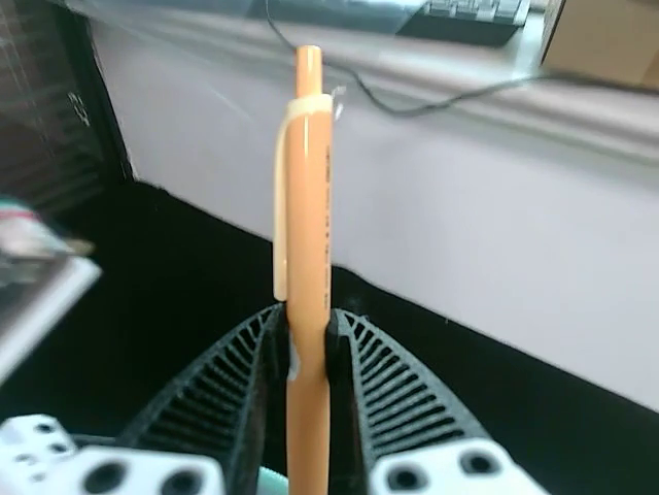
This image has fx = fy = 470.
Q1. what's the real distance point x=236, y=312 to point x=90, y=459
1) 45.6cm
2) 18.9cm
3) 29.4cm
A1. 1) 45.6cm

Q2. Could you check which is nearer to the camera, point x=424, y=99 or point x=184, y=218?
1) point x=184, y=218
2) point x=424, y=99
A2. 2) point x=424, y=99

Q3. Tell me the distance from the viewpoint to point x=236, y=312.
1) 52.3cm
2) 94.4cm
3) 170.2cm
A3. 1) 52.3cm

Q4. Which one is farther, camera-wise: point x=619, y=95 or point x=90, y=459?
1) point x=90, y=459
2) point x=619, y=95
A4. 2) point x=619, y=95

Q5. depth from camera for point x=642, y=439
1) 41.0cm
2) 71.2cm
A5. 1) 41.0cm

Q6. What depth would a depth sensor at the camera report for point x=627, y=461?
1) 39.7cm
2) 9.4cm
3) 19.3cm
A6. 1) 39.7cm

Q7. Estimate the real-world distance between point x=184, y=218 and point x=619, y=95.
1) 22.6cm
2) 49.3cm
A7. 2) 49.3cm

